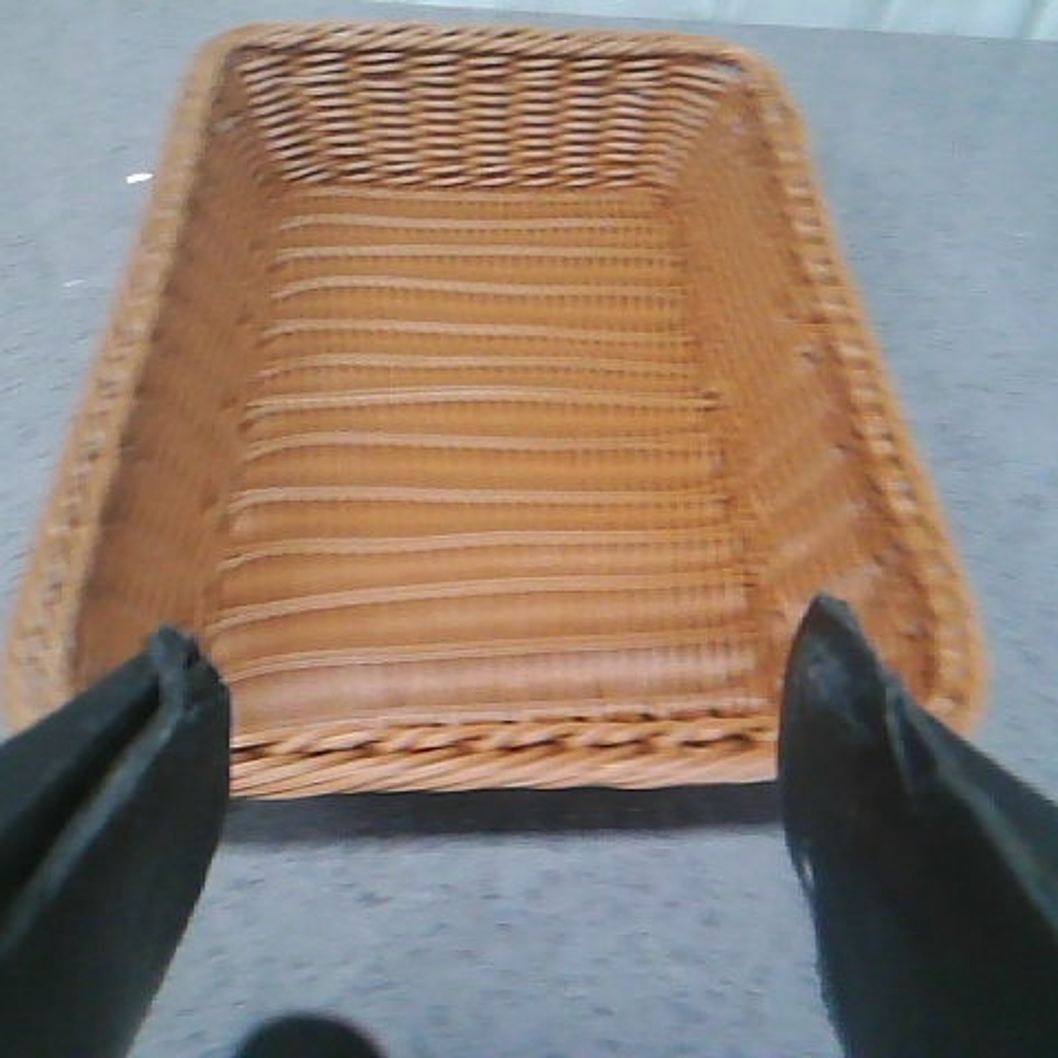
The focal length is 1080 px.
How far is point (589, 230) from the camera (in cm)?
47.6
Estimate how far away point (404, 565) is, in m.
0.348
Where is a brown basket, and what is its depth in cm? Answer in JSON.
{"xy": [488, 419], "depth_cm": 39.6}
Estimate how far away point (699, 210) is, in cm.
46.1
